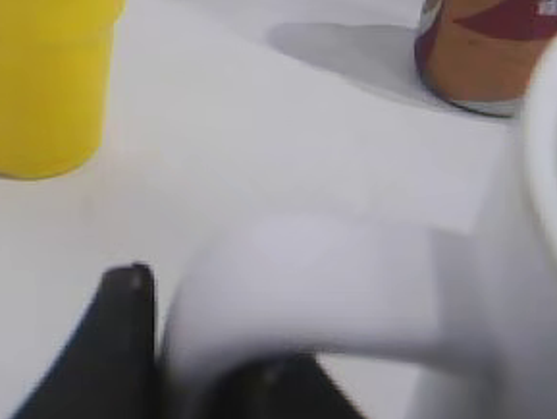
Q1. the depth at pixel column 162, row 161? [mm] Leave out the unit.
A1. 309

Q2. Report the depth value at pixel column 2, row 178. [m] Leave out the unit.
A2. 0.292

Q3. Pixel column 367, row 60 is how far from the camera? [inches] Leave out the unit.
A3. 14.8

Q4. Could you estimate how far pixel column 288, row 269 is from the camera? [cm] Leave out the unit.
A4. 9.2

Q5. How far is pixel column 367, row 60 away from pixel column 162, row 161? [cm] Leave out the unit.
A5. 10.8

